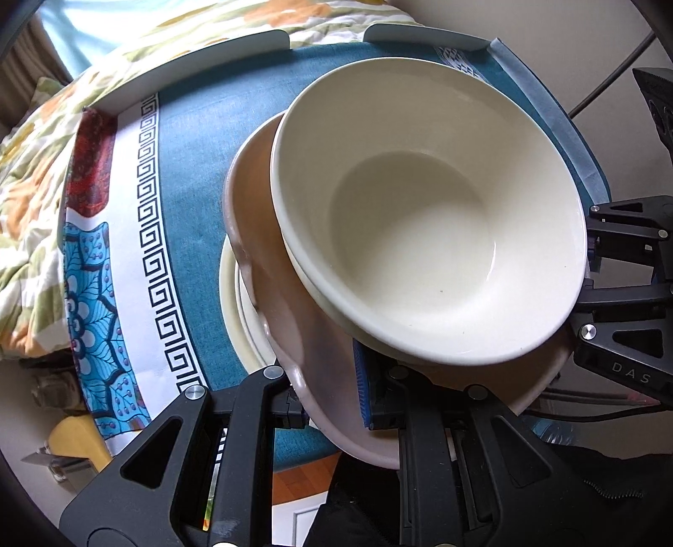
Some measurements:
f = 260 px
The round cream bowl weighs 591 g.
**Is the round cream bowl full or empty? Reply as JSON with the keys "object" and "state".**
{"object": "cream bowl", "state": "empty"}

**Depth-wise, which is further back, the cream plate @ 240,320 or the pinkish-brown scalloped plate @ 290,337?**
the cream plate

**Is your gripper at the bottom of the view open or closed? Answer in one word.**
Open

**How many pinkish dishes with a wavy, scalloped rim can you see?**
One

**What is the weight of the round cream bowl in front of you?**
591 g

